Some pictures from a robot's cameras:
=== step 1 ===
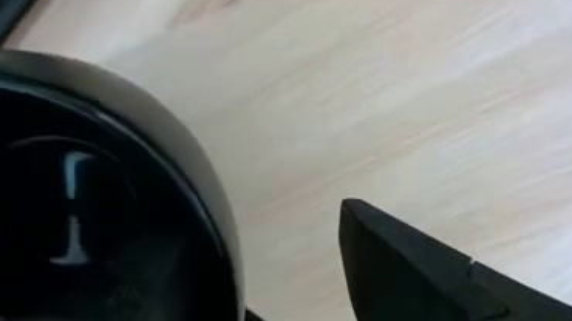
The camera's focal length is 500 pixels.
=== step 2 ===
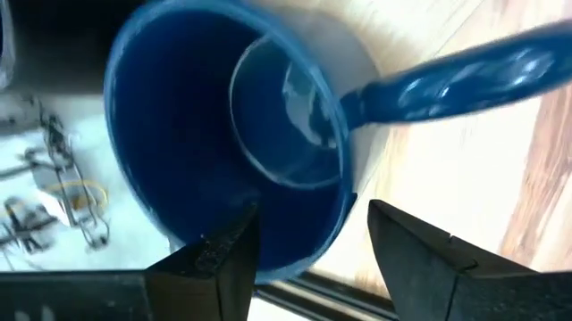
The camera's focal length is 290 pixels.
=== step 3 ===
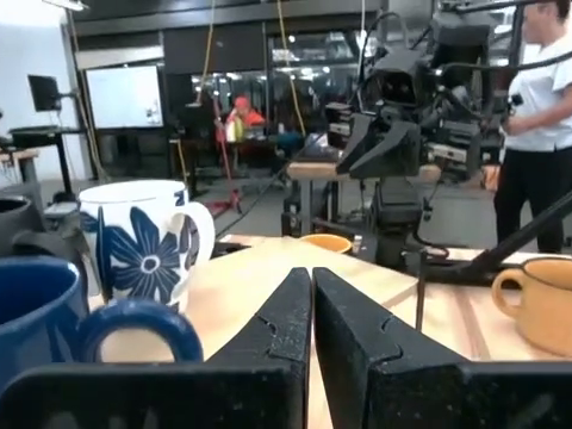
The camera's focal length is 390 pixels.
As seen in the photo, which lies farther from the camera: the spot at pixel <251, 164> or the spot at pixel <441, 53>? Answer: spot at pixel <251, 164>
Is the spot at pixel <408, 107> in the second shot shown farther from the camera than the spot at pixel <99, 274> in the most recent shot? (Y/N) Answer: N
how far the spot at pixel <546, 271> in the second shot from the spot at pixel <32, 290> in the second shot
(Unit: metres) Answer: 0.350
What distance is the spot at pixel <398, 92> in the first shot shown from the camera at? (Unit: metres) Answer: 0.202
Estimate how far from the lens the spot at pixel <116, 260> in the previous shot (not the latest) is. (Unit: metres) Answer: 2.264
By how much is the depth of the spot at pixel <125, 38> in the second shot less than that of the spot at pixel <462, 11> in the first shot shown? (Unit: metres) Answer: 0.094
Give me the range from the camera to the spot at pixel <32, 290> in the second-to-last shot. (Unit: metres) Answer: 0.035
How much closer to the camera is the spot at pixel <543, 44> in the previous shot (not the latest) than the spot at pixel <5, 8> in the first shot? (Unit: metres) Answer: 0.234
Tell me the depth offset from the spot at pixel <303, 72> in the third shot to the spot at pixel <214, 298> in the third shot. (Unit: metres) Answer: -4.443
